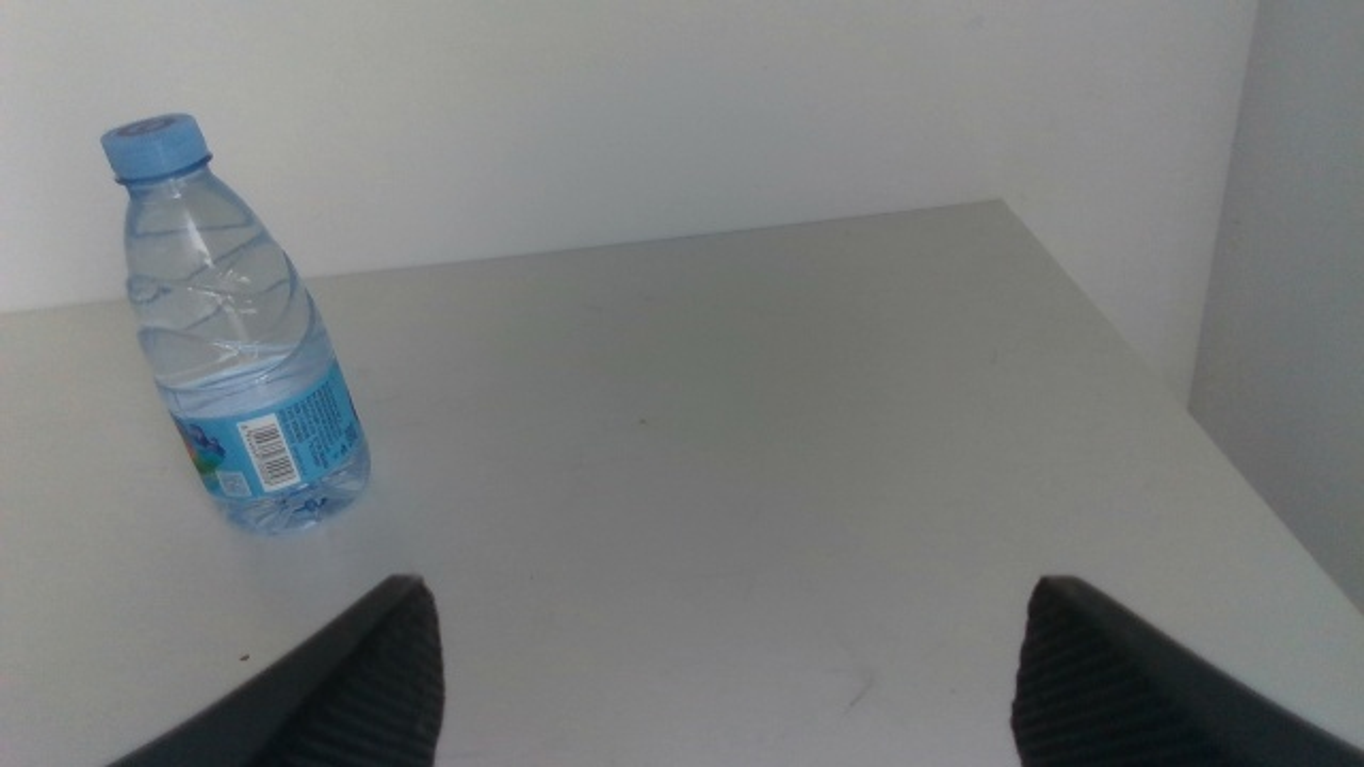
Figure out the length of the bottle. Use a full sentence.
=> The longest measurement of the bottle is around 16.4 centimetres.
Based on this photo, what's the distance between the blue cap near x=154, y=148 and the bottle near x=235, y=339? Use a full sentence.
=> The estimated distance from the bottle near x=235, y=339 to the blue cap near x=154, y=148 is 7.1 centimetres.
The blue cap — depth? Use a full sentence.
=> The camera sees the blue cap at a depth of 33.0 centimetres.
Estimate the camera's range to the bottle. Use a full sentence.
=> The camera depth at the bottle is 35.7 centimetres.
